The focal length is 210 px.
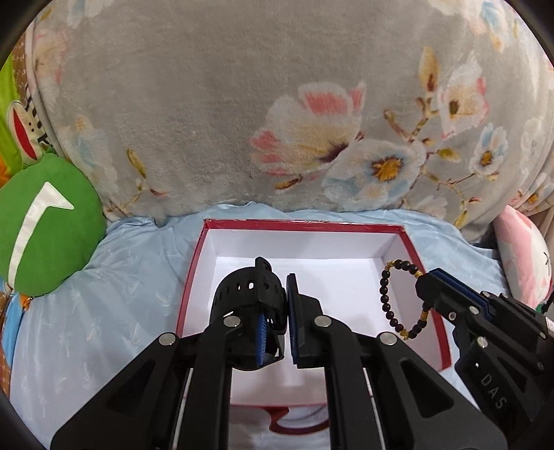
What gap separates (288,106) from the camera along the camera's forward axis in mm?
270

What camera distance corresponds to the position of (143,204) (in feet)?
1.319

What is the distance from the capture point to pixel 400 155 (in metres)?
0.339

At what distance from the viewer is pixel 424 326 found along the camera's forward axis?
4.38 inches

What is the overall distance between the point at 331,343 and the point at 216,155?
0.335 meters

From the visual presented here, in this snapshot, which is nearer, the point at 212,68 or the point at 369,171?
the point at 212,68

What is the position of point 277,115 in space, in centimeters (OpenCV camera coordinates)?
(0.0, -15.9, 28.3)

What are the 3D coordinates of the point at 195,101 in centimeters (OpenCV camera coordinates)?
(-11.7, -17.7, 25.5)

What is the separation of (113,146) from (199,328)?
0.344m

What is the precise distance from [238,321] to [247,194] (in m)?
0.355

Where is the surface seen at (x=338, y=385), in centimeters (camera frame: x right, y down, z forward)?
(1.8, 4.7, 4.7)

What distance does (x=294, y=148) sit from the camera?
1.082 feet

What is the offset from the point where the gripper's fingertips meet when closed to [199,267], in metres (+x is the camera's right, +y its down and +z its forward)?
(-0.106, 0.024, 0.145)

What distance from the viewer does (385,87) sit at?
0.242 m

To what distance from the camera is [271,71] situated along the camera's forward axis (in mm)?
227

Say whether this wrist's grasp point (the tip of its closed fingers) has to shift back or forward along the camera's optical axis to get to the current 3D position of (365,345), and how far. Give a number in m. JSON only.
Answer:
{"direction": "back", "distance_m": 0.062}

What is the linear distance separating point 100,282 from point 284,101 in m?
0.455

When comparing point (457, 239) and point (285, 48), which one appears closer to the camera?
point (285, 48)

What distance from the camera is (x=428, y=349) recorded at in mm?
204

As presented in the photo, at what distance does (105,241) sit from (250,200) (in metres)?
0.358

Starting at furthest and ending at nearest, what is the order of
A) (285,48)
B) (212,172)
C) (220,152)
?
(212,172), (220,152), (285,48)

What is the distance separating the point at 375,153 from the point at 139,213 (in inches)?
20.18

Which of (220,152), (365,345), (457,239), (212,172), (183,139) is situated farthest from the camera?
(457,239)

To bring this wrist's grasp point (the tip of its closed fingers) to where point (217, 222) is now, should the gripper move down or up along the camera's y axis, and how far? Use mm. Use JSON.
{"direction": "up", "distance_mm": 39}

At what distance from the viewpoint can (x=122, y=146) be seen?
0.288m

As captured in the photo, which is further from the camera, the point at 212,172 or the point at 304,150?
the point at 212,172

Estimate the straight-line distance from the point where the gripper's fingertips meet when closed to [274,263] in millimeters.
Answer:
235
